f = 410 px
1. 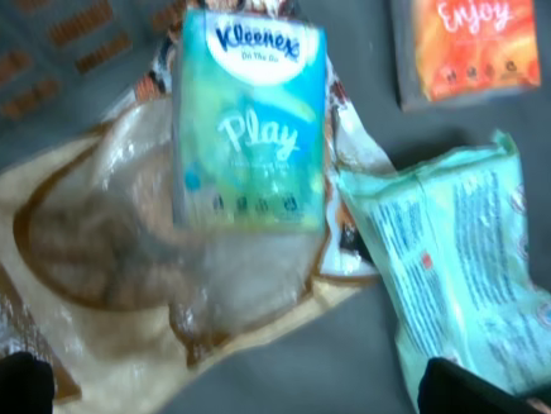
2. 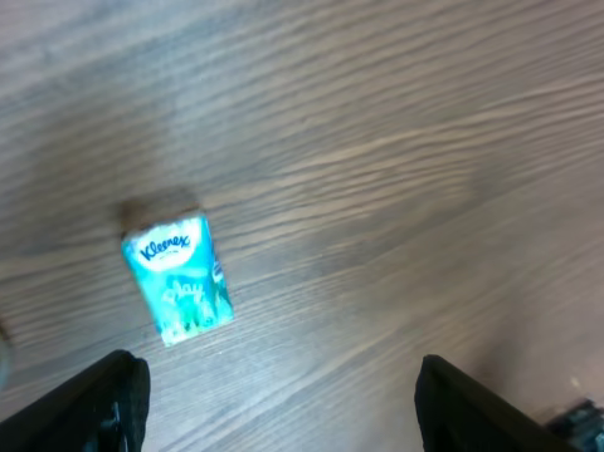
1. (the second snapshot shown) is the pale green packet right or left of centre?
left
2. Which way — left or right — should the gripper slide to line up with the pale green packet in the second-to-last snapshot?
right
